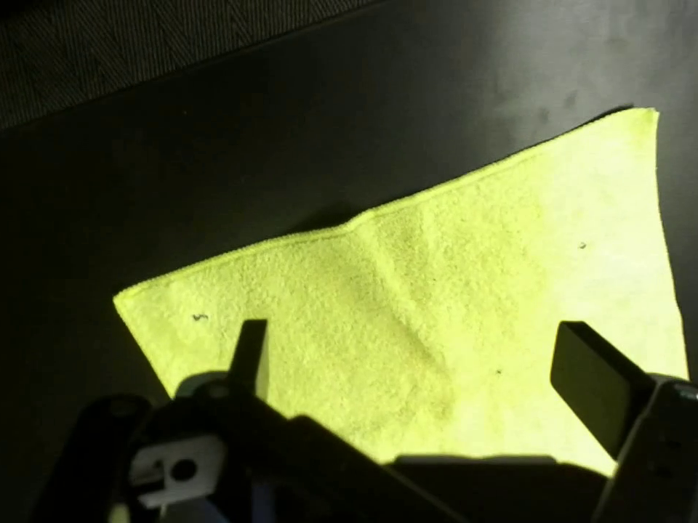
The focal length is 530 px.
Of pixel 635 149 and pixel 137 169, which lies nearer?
pixel 137 169

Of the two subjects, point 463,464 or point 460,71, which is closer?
point 463,464

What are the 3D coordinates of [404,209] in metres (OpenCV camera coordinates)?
(0.034, -0.032, 0.335)

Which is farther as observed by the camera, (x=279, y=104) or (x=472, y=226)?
(x=472, y=226)

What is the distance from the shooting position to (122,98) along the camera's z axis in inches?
11.12

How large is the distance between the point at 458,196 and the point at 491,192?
0.021m

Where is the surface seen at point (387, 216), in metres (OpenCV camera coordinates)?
(0.023, -0.028, 0.335)

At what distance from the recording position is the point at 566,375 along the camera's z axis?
0.516ft

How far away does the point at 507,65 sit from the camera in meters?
0.316

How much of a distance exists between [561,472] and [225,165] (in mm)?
255

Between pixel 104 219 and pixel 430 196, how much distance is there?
0.197 meters

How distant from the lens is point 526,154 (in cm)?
33.8

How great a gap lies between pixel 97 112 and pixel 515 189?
251 mm

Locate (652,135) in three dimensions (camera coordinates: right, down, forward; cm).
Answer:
(18.8, -7.9, 34.8)

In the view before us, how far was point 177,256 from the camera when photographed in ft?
1.056

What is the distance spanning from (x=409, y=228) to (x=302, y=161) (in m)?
0.080

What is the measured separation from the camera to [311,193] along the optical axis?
0.323 metres

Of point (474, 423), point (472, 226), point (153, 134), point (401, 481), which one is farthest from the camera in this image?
point (474, 423)

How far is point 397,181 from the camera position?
0.331m

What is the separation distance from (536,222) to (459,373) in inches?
4.60

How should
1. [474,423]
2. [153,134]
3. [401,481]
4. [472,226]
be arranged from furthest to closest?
[474,423] > [472,226] > [153,134] > [401,481]

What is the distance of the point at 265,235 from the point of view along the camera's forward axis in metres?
0.328

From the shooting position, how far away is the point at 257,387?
12.8 cm
